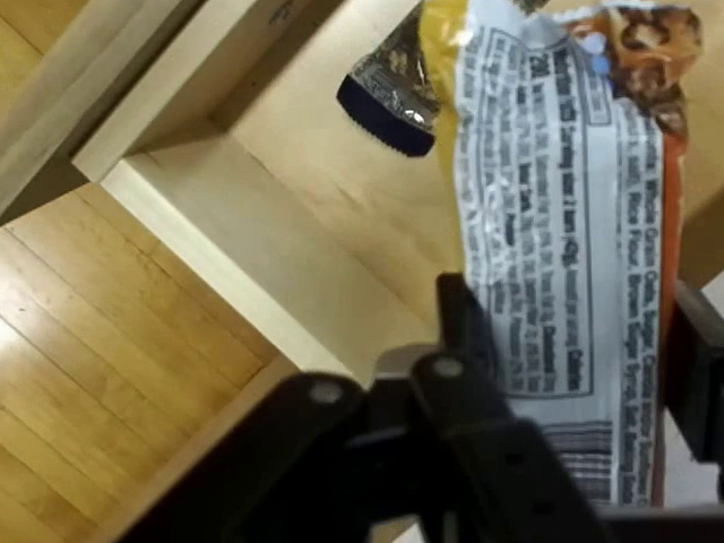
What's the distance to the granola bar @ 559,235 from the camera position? 13.9 cm
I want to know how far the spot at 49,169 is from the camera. 27.3 cm
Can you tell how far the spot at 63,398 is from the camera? 127.7 cm
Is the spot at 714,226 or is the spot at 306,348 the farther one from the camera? the spot at 714,226
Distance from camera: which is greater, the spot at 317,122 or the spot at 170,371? the spot at 170,371
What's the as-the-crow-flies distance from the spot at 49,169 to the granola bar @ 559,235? 19.2 cm
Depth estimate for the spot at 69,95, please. 25.6 cm
